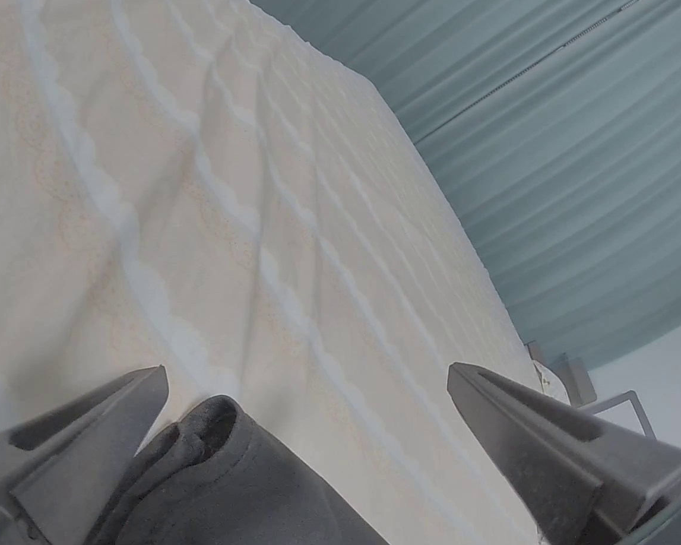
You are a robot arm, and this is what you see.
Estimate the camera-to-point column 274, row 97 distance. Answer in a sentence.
In camera coordinates, point column 274, row 97 has a depth of 29.2 centimeters.
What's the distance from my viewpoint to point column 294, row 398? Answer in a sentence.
The estimated depth of point column 294, row 398 from the camera is 16.5 centimeters.
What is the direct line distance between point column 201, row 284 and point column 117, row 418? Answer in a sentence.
From point column 201, row 284 to point column 117, row 418 it is 8.3 centimeters.
